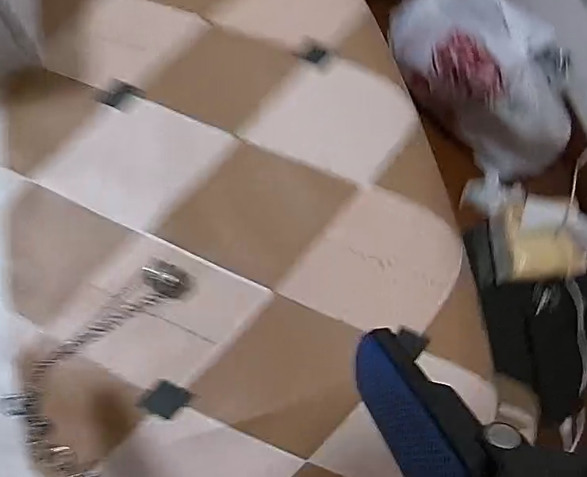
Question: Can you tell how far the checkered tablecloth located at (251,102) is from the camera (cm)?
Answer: 18.7 centimetres.

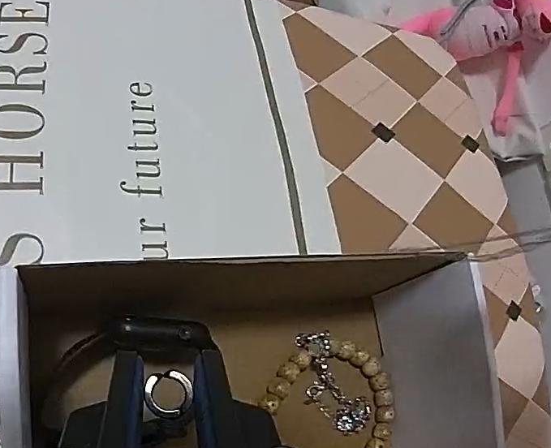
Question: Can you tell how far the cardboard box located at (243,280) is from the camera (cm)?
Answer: 17.2 centimetres.

